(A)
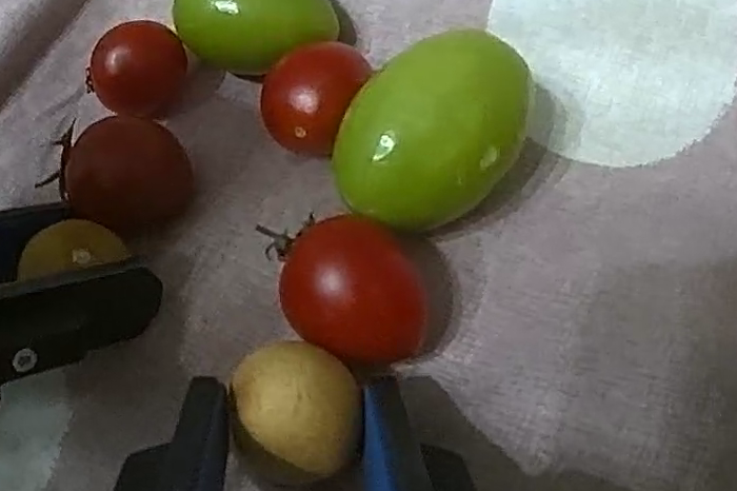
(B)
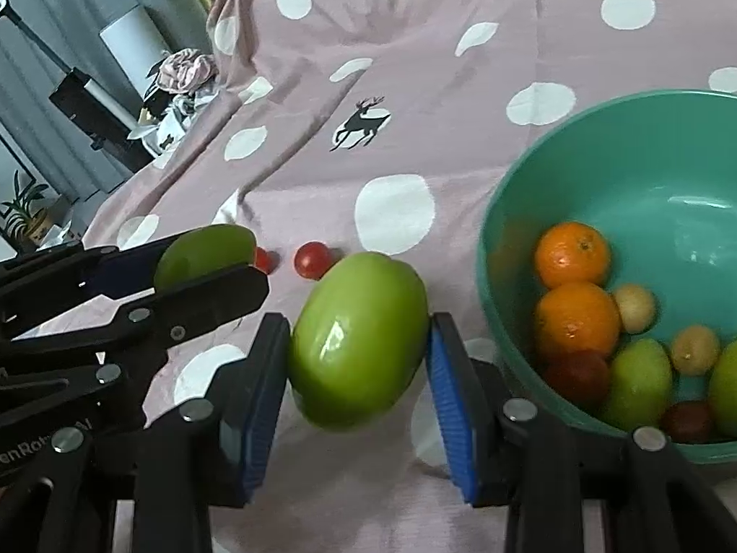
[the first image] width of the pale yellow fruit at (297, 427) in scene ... 2.2cm
